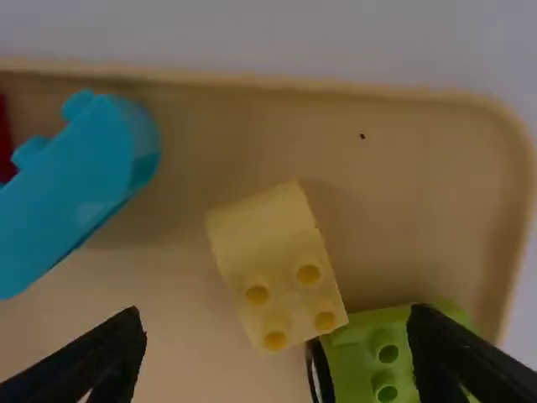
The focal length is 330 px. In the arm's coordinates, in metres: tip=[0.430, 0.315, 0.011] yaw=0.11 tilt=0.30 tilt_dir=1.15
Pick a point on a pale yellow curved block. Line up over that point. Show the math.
Pale yellow curved block: at (281, 269)
Where the gripper would land: (273, 308)
Error right in the picture ≈ 0.002 m
Error up in the picture ≈ 0.013 m
Picture right, in the arm's axes = (cos(yaw), sin(yaw)) = (cos(0.11), sin(0.11)) = (0.994, 0.110)
Picture up, in the arm's axes = (-sin(yaw), cos(yaw)) = (-0.110, 0.994)
Move = error right × picture right + error up × picture up = 0.002 × (0.994, 0.110) + 0.013 × (-0.110, 0.994) = (0.001, 0.013) m
Goal = tip + move = (0.430, 0.315) + (0.001, 0.013) = (0.431, 0.328) m
Distance to move = √(0.001² + 0.013²) = 0.013 m
Lined up already (within 0.02 m)? 0.013 < 0.02, so yes
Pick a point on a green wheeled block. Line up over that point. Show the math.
Green wheeled block: at (382, 357)
Where the gripper would land: (273, 308)
Error right in the picture ≈ 0.038 m
Error up in the picture ≈ -0.022 m
Picture right, in the arm's axes = (cos(yaw), sin(yaw)) = (cos(0.11), sin(0.11)) = (0.994, 0.110)
Picture up, in the arm's axes = (-sin(yaw), cos(yaw)) = (-0.110, 0.994)
Move = error right × picture right + error up × picture up = 0.038 × (0.994, 0.110) + (-0.022) × (-0.110, 0.994) = (0.040, -0.018) m
Goal = tip + move = (0.430, 0.315) + (0.040, -0.018) = (0.470, 0.297) m
Distance to move = √(0.040² + (-0.018)²) = 0.044 m
Lined up already (within 0.02 m)? 0.044 ≥ 0.02, so no
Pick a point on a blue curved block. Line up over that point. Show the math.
Blue curved block: at (76, 185)
Where the gripper would land: (273, 308)
Error right in the picture ≈ -0.048 m
Error up in the picture ≈ 0.041 m
Picture right, in the arm's axes = (cos(yaw), sin(yaw)) = (cos(0.11), sin(0.11)) = (0.994, 0.110)
Picture up, in the arm's axes = (-sin(yaw), cos(yaw)) = (-0.110, 0.994)
Move = error right × picture right + error up × picture up = -0.048 × (0.994, 0.110) + 0.041 × (-0.110, 0.994) = (-0.052, 0.035) m
Goal = tip + move = (0.430, 0.315) + (-0.052, 0.035) = (0.378, 0.350) m
Distance to move = √((-0.052)² + 0.035²) = 0.063 m
Lined up already (within 0.02 m)? 0.063 ≥ 0.02, so no
